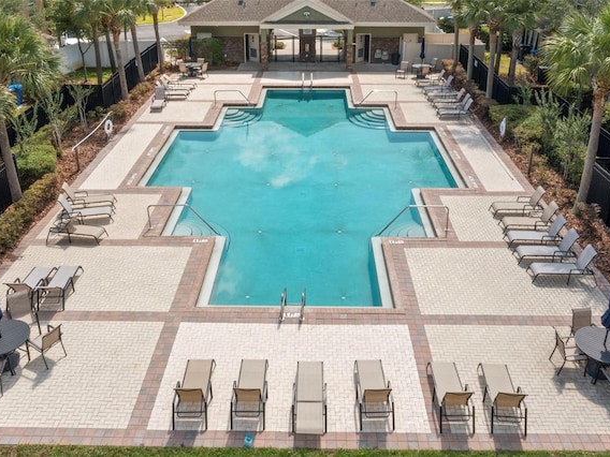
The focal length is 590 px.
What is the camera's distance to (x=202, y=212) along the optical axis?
20.7m

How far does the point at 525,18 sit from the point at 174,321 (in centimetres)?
2248

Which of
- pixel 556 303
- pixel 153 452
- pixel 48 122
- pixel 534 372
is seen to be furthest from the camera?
pixel 48 122

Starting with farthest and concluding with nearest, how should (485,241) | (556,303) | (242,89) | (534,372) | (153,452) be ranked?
(242,89), (485,241), (556,303), (534,372), (153,452)

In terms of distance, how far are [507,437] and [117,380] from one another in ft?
25.5

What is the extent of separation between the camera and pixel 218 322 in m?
14.1

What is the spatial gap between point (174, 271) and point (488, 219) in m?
10.0

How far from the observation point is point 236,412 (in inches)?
448

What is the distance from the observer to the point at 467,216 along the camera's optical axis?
1934 cm

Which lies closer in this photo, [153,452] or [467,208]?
[153,452]

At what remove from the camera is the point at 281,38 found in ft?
159

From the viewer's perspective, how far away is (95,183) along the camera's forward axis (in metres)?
21.7

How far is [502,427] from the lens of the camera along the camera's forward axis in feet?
36.6

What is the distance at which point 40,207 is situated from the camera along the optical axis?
19282mm

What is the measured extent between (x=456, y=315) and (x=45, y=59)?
49.9 feet

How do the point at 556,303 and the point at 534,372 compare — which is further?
the point at 556,303

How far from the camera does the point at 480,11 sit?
2905 cm

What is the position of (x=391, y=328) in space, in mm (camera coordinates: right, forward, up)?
(2025, 13914, -2353)

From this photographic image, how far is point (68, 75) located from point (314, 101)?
16208 mm

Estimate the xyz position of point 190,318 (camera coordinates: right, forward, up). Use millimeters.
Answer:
(-2760, 14250, -2163)

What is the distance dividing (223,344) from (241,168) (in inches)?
485

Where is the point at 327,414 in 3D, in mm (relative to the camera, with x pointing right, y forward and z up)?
(425, 11461, -3602)

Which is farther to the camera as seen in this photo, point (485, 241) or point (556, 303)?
point (485, 241)
